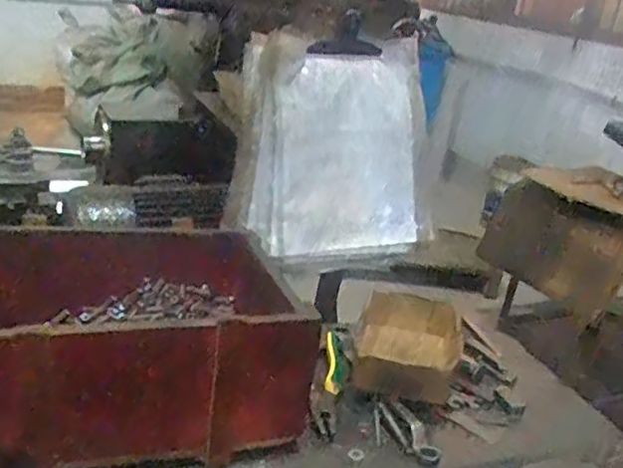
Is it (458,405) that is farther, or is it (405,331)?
(405,331)

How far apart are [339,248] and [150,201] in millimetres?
292

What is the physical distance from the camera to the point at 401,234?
0.98 meters

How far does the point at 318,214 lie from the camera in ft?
2.91

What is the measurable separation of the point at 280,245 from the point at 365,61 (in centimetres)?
29.3

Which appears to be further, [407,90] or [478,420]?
[407,90]

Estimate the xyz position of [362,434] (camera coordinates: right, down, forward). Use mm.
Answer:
(59, 229, 721)

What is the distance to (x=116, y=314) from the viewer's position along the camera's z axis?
76.1cm

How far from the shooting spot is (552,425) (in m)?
0.78

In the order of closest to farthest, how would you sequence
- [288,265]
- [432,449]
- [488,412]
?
[432,449], [488,412], [288,265]

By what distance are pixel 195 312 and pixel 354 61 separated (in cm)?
42.3

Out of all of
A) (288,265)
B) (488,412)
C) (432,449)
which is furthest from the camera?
(288,265)

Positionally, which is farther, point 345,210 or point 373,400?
point 345,210

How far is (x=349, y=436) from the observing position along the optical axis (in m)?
0.71

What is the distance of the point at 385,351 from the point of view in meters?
0.88

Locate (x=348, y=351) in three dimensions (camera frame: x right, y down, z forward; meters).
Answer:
(0.051, 0.162, 0.867)

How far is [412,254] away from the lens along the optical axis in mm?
1005

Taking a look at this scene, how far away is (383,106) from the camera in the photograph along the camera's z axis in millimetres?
904

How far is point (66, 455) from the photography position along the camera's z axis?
1.955 ft

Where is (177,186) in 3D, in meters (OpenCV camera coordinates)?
(-0.205, -0.072, 0.964)

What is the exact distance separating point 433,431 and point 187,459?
0.29 meters

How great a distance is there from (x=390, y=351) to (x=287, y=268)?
18.6cm

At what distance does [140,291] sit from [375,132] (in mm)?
391
